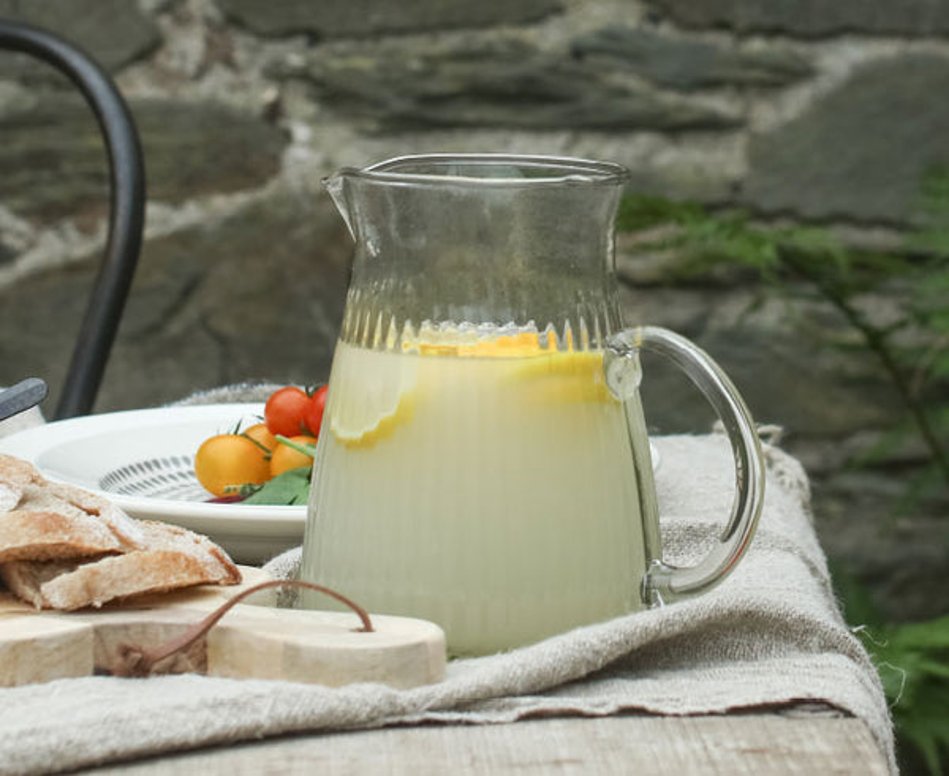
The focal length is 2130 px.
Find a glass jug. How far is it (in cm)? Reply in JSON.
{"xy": [500, 406], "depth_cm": 82.1}
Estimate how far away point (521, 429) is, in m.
0.822
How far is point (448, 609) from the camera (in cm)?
81.4
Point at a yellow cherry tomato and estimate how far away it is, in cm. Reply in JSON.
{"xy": [230, 463], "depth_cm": 111.2}
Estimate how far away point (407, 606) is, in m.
0.817
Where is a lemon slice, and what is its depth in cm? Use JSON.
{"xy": [565, 376], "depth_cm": 83.1}
